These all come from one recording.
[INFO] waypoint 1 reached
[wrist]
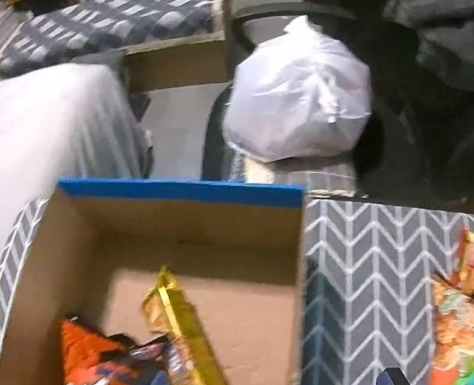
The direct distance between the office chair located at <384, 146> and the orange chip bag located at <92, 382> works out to sixty-seven centimetres.
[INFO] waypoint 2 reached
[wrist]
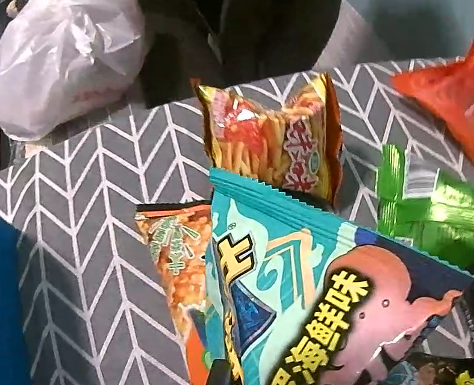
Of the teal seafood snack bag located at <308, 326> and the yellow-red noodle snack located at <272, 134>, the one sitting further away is the yellow-red noodle snack.
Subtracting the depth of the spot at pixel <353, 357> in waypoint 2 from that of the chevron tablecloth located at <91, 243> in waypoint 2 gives fifteen centimetres.
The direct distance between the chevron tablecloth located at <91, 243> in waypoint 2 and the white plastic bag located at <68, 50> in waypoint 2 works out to thirty-six centimetres.
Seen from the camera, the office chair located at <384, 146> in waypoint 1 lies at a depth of seventy-one centimetres.
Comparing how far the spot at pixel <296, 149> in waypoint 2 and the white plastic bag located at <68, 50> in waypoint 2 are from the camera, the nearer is the spot at pixel <296, 149> in waypoint 2.
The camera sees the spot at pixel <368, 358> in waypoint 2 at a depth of seven centimetres.
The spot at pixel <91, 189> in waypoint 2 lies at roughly twenty-five centimetres from the camera.
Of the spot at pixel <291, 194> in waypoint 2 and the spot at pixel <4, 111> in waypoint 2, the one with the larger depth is the spot at pixel <4, 111> in waypoint 2.
